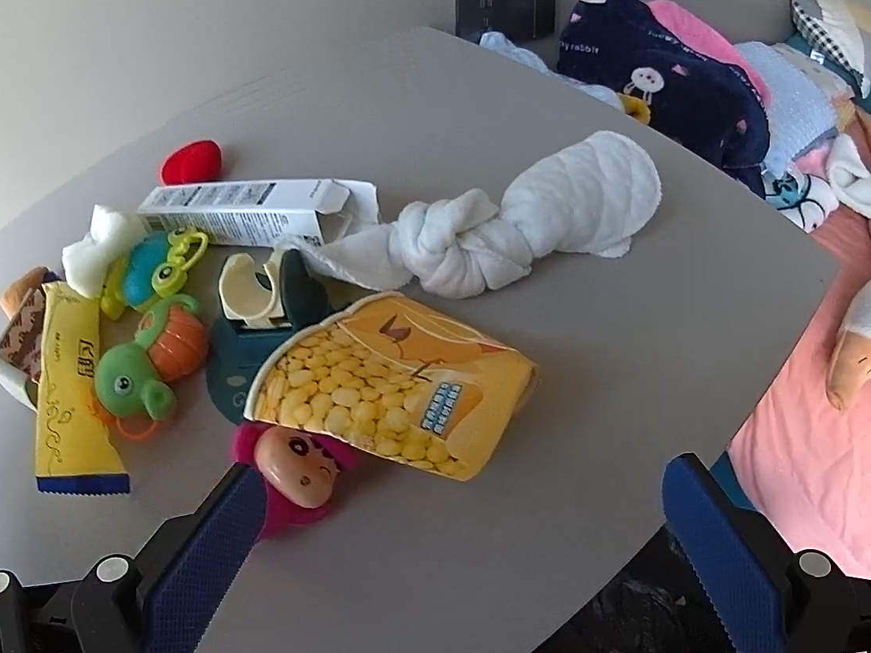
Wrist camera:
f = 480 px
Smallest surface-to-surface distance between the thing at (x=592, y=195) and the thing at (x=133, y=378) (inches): 2.3
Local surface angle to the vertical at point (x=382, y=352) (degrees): 57
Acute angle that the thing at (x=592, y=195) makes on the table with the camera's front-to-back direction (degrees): 68
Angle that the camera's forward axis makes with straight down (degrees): 36
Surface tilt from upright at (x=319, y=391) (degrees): 76
